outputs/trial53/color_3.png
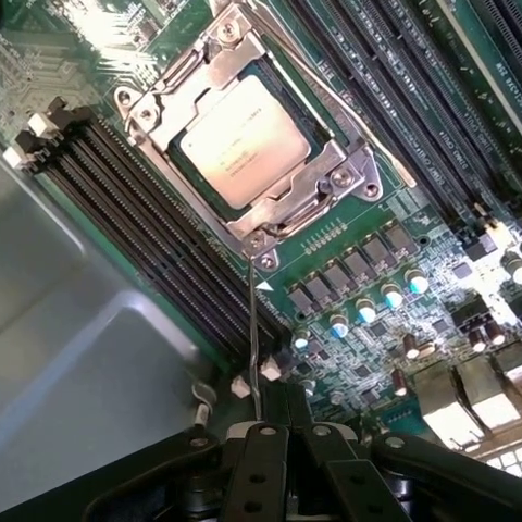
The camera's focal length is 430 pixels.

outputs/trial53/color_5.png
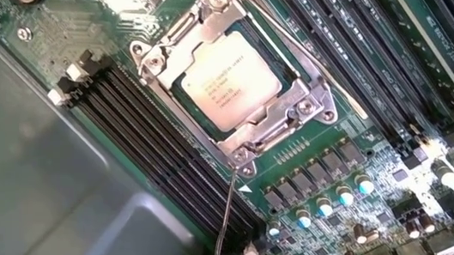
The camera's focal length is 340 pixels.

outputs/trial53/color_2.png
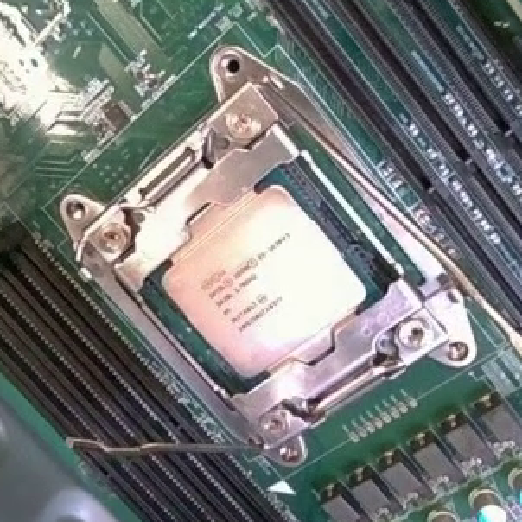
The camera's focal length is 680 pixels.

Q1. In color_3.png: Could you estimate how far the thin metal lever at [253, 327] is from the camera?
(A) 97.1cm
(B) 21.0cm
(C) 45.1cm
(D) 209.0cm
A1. B

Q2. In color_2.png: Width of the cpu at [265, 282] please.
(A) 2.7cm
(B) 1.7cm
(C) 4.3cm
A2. C

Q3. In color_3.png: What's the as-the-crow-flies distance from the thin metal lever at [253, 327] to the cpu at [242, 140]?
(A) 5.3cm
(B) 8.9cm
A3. B

